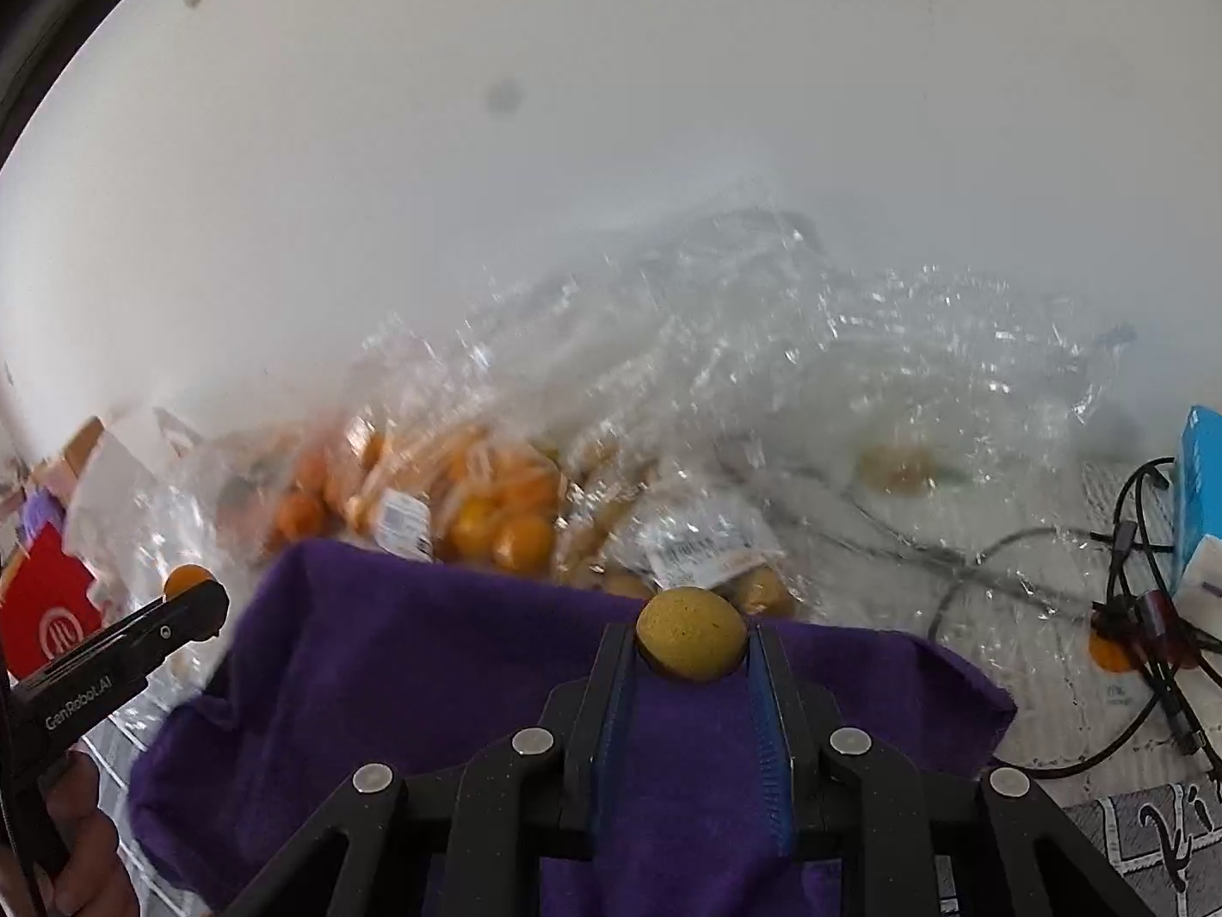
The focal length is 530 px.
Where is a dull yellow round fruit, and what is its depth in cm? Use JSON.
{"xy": [692, 633], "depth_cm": 11.2}
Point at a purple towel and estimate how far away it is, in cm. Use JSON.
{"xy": [362, 656], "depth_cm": 23.3}
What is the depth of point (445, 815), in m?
0.062
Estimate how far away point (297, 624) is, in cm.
24.2
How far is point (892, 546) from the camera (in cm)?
23.1
